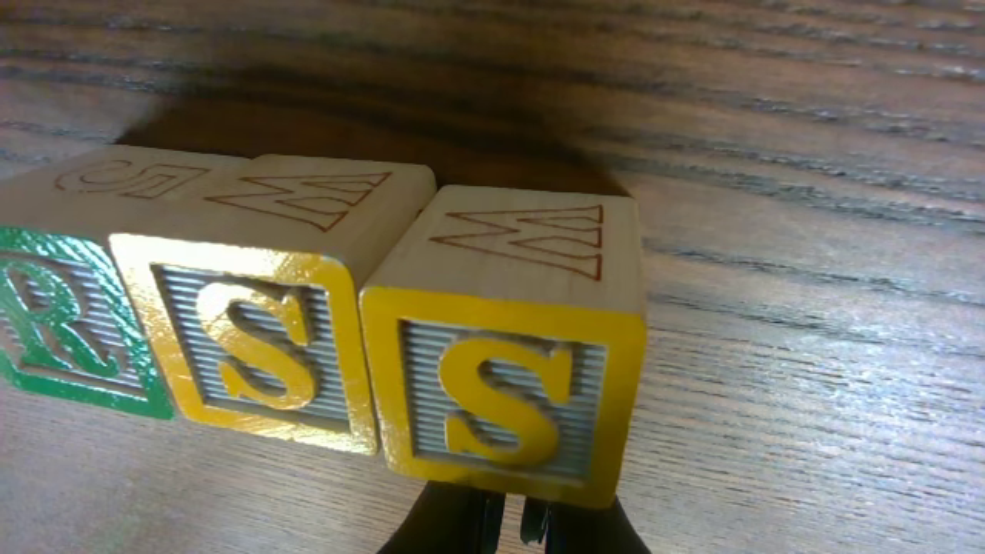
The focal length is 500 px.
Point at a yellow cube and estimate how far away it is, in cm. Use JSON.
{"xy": [504, 325], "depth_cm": 5.1}
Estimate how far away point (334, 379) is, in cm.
6.2
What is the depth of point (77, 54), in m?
0.08
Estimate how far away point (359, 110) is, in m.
0.07
